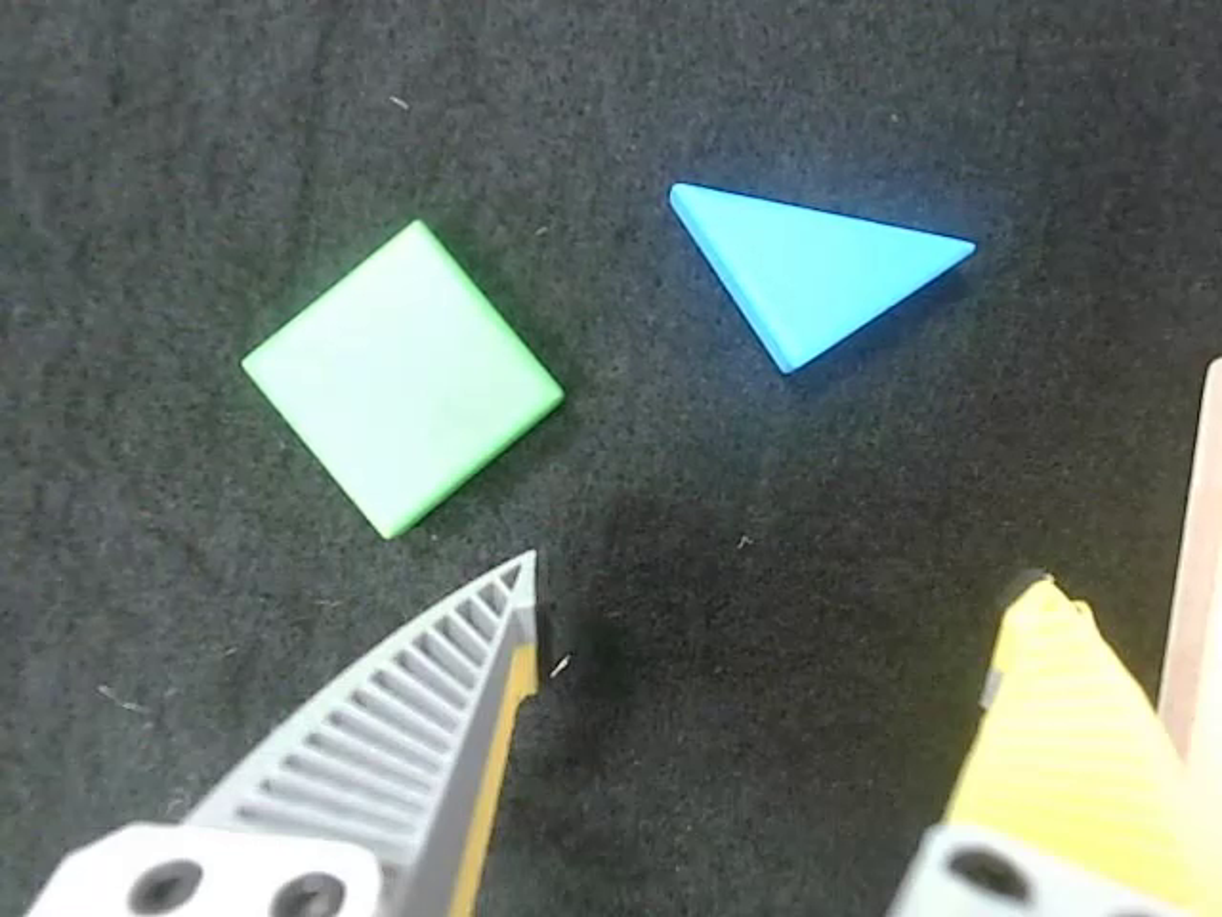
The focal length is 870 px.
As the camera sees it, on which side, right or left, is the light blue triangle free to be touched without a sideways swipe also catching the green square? Right
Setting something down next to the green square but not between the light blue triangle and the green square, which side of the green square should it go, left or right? Left
